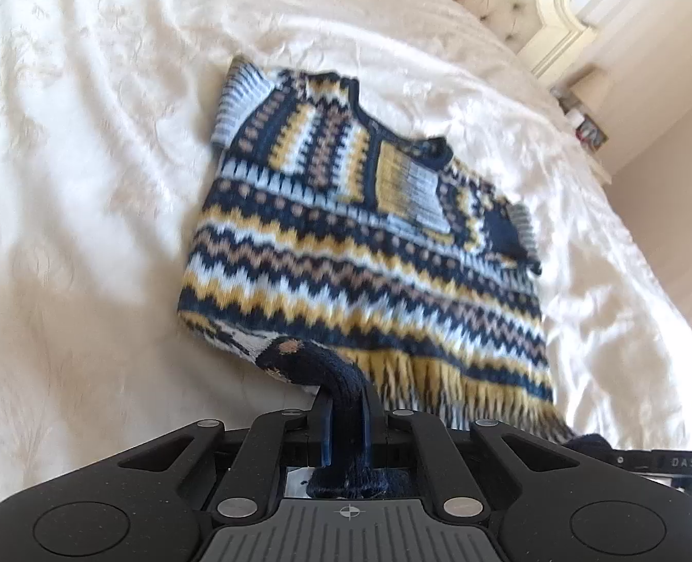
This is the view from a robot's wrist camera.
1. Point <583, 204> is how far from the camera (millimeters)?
818
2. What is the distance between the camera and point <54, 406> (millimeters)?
153
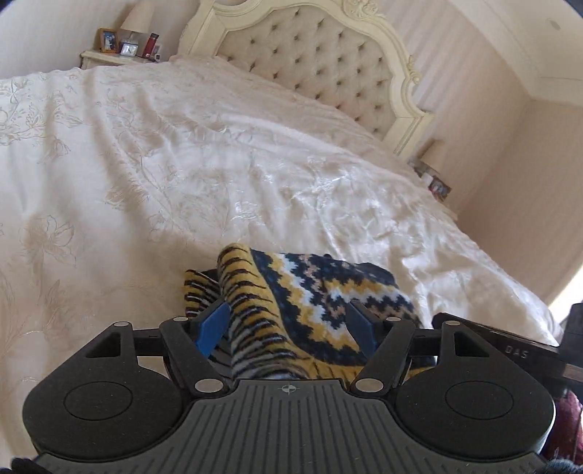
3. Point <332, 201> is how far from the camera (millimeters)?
516
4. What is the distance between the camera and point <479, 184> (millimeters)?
1997
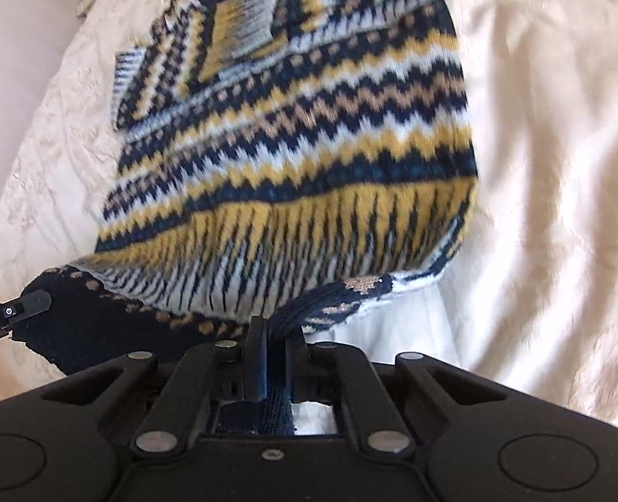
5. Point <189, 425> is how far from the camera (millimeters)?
61
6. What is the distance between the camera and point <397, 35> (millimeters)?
244
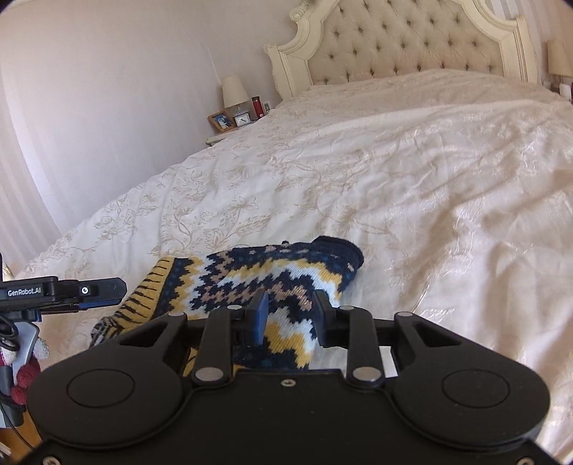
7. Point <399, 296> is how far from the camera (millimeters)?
211
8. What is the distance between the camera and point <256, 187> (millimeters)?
527
